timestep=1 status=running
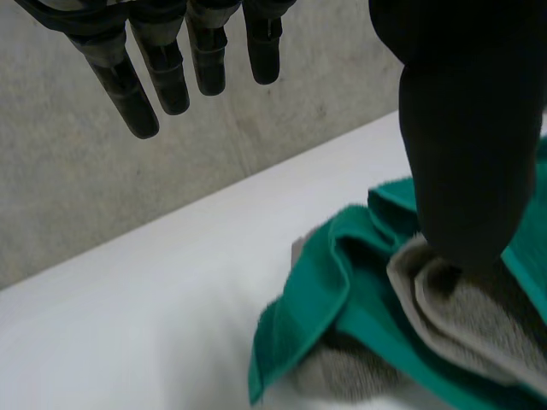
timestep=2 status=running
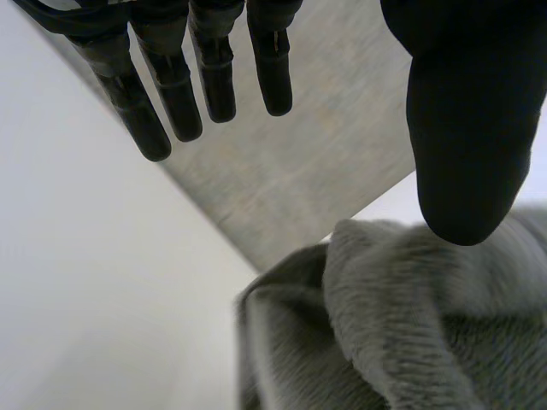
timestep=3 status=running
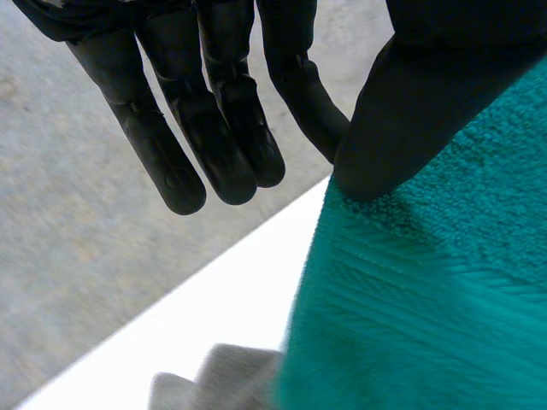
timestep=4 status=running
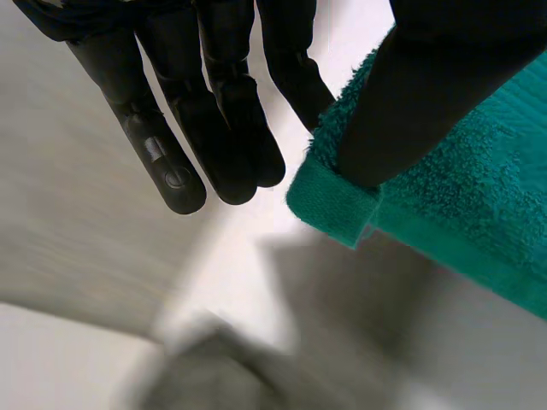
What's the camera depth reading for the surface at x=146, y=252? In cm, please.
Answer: 63.3 centimetres
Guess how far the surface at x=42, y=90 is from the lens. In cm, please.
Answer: 51.0 centimetres
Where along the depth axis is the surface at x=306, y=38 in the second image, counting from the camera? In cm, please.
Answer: 49.8 centimetres
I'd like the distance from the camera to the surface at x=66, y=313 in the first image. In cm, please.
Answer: 48.1 centimetres
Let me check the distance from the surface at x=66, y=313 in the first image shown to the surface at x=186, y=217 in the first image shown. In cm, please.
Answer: 25.2 centimetres
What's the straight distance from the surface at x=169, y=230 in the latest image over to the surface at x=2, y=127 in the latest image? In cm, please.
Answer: 30.0 centimetres
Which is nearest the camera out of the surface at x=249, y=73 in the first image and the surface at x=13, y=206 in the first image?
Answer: the surface at x=13, y=206 in the first image
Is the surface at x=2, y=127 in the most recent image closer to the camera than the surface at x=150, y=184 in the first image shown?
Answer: yes
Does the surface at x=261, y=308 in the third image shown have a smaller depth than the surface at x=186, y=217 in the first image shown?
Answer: yes
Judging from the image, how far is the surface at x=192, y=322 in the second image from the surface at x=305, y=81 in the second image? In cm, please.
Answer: 38.7 centimetres
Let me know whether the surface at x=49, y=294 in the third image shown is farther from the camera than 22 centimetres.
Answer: yes
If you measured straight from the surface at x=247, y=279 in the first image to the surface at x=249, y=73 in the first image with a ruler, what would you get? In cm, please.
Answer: 43.1 centimetres
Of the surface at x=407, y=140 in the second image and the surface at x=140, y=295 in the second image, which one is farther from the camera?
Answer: the surface at x=407, y=140 in the second image
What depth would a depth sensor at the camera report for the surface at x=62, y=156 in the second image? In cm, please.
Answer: 41.0 centimetres
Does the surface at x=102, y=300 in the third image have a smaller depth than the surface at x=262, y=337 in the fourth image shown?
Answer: no
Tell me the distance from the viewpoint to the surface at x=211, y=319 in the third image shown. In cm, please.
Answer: 50.2 centimetres
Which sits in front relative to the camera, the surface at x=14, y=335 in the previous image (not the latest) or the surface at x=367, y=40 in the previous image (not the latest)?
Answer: the surface at x=14, y=335 in the previous image (not the latest)
